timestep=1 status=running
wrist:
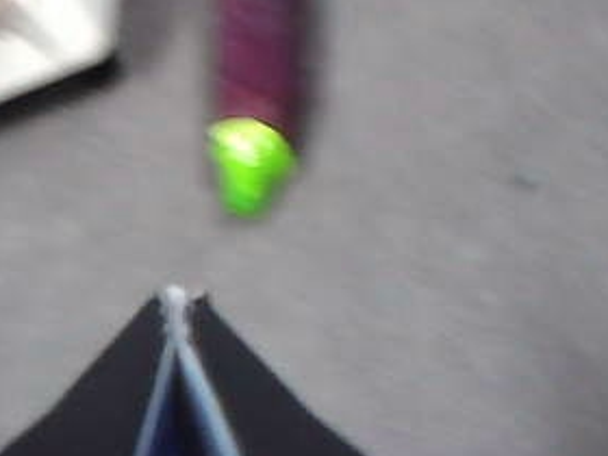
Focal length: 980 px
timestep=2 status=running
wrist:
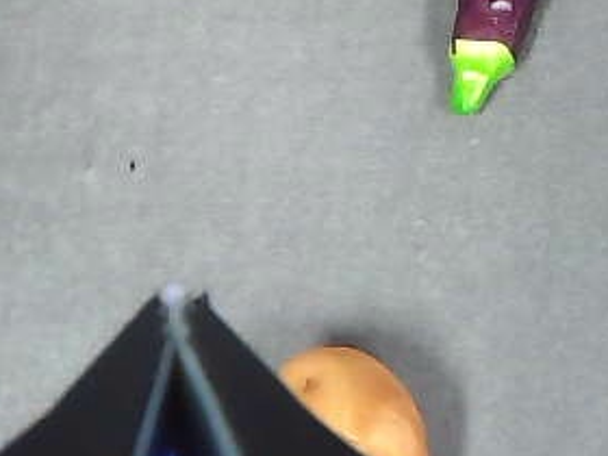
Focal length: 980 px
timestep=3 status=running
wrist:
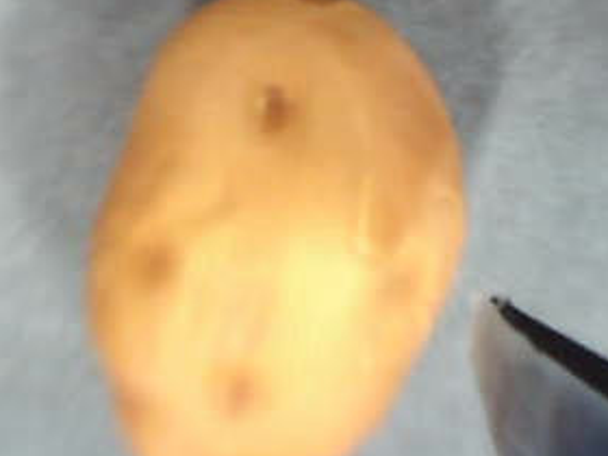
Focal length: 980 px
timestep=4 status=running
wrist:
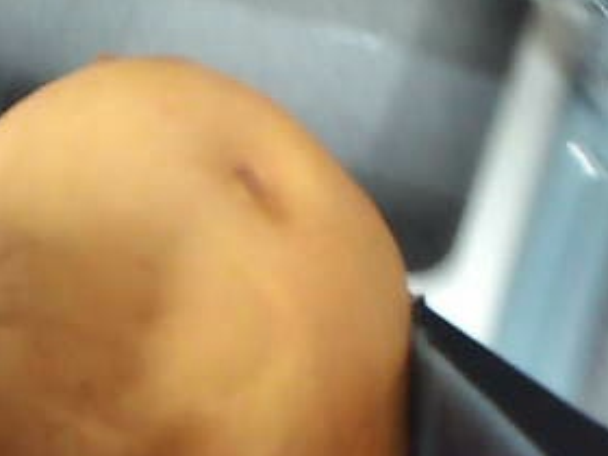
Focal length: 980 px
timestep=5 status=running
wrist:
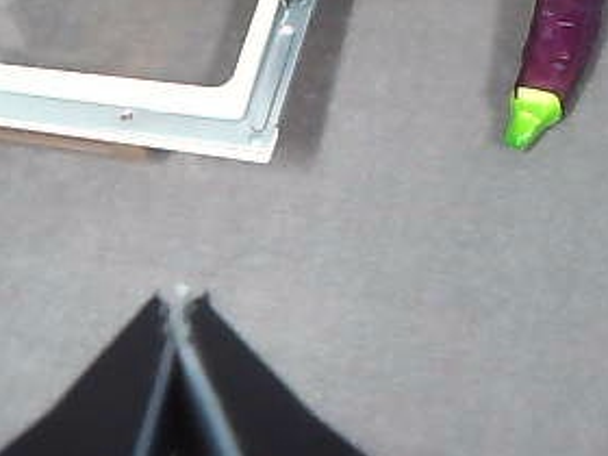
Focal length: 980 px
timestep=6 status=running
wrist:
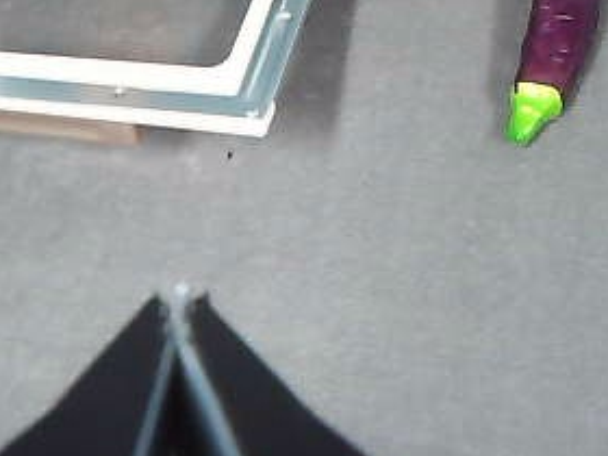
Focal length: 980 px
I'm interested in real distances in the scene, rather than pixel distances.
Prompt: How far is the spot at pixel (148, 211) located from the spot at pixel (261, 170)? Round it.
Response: 0.07 meters

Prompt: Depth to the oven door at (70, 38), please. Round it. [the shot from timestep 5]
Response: 0.62 meters

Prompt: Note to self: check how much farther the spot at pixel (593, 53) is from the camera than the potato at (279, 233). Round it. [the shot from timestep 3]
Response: 0.05 meters

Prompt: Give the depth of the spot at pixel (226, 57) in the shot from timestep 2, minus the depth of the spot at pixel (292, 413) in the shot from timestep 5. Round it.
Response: 0.37 meters

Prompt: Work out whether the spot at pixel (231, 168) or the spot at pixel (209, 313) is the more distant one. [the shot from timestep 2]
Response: the spot at pixel (231, 168)

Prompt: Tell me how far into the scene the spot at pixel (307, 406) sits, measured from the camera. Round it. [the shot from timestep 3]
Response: 0.17 meters

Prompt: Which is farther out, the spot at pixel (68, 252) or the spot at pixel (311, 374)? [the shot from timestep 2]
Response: the spot at pixel (68, 252)

